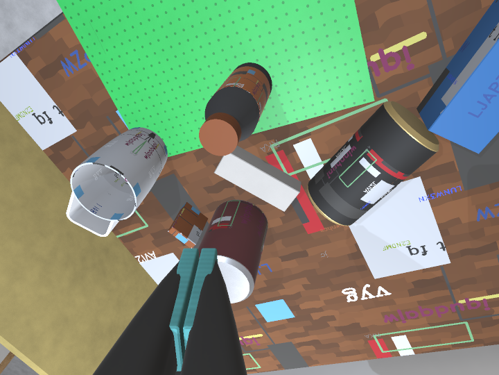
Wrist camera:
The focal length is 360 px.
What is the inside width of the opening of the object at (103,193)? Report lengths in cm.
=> 6.8
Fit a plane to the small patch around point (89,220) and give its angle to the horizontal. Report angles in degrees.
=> 90
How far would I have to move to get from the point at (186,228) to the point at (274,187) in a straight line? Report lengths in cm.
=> 12.5
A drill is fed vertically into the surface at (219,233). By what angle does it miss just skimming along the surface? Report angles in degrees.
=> 0
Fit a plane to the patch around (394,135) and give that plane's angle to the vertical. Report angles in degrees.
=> 59
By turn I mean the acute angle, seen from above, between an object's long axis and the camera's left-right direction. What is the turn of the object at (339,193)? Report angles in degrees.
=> 57
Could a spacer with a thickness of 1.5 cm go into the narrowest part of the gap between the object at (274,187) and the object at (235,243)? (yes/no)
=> yes
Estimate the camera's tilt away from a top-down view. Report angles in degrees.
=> 35
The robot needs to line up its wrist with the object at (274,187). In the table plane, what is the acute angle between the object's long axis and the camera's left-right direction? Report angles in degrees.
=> 28
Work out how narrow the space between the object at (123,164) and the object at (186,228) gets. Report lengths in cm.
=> 5.3
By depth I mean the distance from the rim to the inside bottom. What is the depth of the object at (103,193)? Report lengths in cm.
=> 9.0
